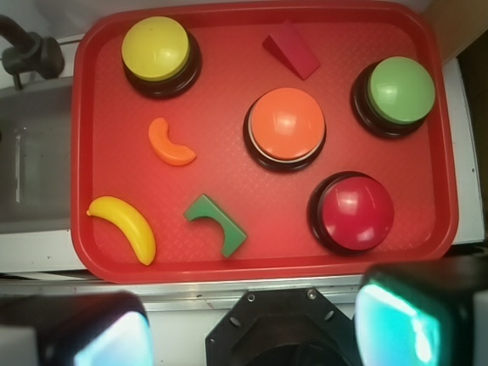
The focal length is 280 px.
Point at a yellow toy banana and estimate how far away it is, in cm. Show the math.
Pixel: (125, 227)
Edges: (96, 198), (155, 251)
Size in pixels = sqrt((155 - 96)**2 + (251 - 198)**2) = 79 px
Actual size ~ 8.2 cm
Depth = focal length * actual size / size in pixels = 280 * 8.2 / 79 = 29.1 cm
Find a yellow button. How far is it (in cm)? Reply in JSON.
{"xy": [158, 53], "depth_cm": 27.9}
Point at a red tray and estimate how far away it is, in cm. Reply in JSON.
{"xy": [255, 266], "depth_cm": 28.7}
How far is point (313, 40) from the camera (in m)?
0.32
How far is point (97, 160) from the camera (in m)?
0.30
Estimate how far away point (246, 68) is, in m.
0.31
